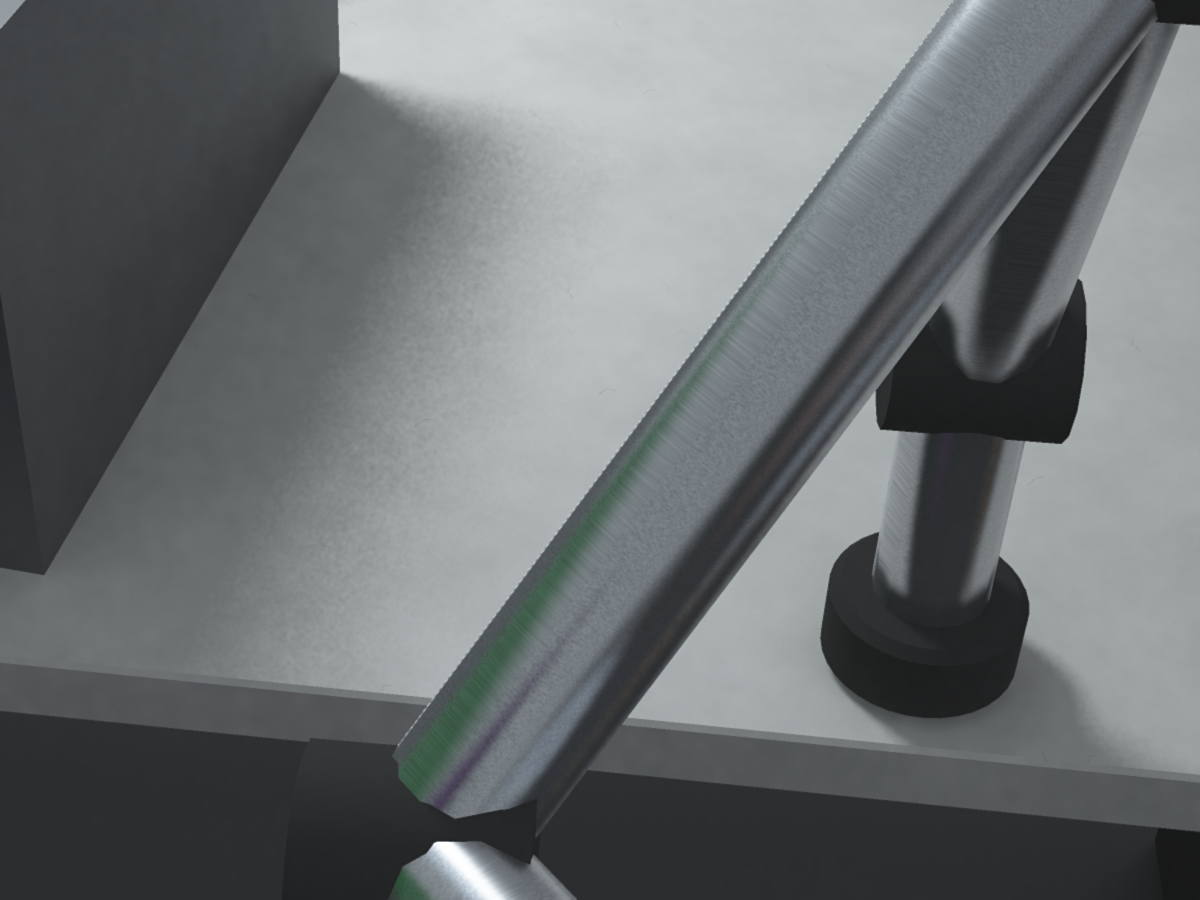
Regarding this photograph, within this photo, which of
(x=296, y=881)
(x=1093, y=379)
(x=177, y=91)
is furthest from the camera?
(x=1093, y=379)

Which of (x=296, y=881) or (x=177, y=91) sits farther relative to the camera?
(x=177, y=91)

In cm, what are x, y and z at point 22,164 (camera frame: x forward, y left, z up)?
(74.4, 19.9, 9.9)

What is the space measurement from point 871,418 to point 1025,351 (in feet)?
0.796

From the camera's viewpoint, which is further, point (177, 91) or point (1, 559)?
point (177, 91)

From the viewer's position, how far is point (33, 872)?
5.490ft

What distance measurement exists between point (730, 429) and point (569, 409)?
396 millimetres

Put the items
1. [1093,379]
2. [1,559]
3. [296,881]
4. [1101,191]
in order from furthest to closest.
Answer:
[1093,379] > [1,559] > [1101,191] > [296,881]

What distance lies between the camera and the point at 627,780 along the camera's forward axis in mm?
1777

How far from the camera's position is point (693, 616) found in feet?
1.787

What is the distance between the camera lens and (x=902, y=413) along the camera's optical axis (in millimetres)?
711

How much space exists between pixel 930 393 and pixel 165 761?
1.193 metres

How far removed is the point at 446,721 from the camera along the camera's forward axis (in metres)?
0.546

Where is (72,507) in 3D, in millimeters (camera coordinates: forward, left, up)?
(845, 207, -23)

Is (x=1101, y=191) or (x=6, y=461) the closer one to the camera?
(x=1101, y=191)

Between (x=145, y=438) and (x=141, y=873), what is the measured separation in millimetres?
870

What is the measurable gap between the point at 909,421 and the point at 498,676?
0.225 m

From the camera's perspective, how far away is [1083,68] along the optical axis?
520 mm

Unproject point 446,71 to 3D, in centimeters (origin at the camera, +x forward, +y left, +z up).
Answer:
(113.8, 8.1, 20.0)

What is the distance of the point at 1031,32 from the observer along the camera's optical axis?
51.6 centimetres

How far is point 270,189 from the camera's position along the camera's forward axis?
1041 mm

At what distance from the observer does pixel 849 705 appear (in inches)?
31.29

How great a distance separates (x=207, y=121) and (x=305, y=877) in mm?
476
